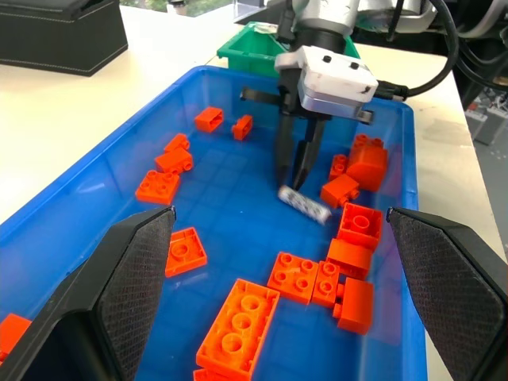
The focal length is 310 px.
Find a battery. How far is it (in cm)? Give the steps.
Pixel: (305, 205)
Edge pixels: (279, 191), (327, 218)
Apparent size = √((327 − 279)² + (218 − 191)²) = 55 px
Real size ≈ 4.9 cm
Distance = focal length × real size / apparent size = 310 × 4.9 / 55 = 27.6 cm
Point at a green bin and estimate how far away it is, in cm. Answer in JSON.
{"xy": [252, 47], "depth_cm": 43.5}
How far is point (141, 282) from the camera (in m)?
0.074
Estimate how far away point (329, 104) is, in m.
0.205
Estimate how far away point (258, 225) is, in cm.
25.9
